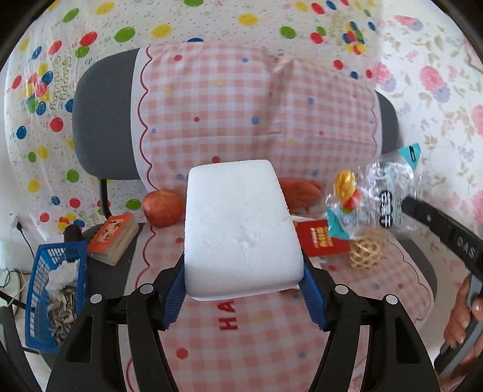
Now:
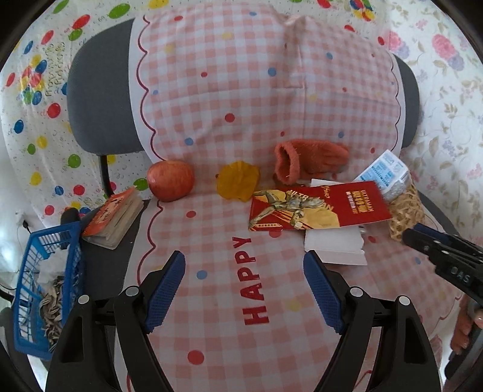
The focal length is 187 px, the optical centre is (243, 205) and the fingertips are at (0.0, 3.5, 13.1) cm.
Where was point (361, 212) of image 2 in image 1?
[322, 246]
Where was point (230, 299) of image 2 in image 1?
[209, 310]
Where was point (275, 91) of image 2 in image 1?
[256, 138]
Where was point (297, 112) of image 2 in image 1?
[275, 155]
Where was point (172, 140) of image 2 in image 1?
[165, 174]
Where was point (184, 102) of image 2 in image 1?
[178, 143]
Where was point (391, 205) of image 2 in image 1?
[352, 240]
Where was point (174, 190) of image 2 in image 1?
[166, 219]
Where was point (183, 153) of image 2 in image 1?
[174, 186]
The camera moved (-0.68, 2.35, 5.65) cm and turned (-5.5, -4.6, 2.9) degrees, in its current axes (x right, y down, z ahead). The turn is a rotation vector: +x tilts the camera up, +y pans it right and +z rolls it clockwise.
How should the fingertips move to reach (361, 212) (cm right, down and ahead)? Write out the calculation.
In image 1: (322, 246)
Lens distortion: too large to triangulate
Estimated depth: about 21.4 cm
Right of the camera: about 15.9 cm
Down from the camera: about 0.9 cm
Offset = (right, down, depth) - fingertips = (15.9, 0.9, 21.4) - (0.0, 3.5, 13.1) = (15.9, -2.6, 8.3) cm
Between the fingers? no
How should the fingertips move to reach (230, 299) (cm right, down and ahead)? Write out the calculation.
In image 1: (209, 310)
Lens distortion: too large to triangulate
Estimated depth: about 16.9 cm
Right of the camera: about -1.3 cm
Down from the camera: about 9.3 cm
Offset = (right, down, depth) - fingertips = (-1.3, 9.3, 16.9) - (0.0, 3.5, 13.1) = (-1.3, 5.8, 3.8) cm
Between the fingers? no
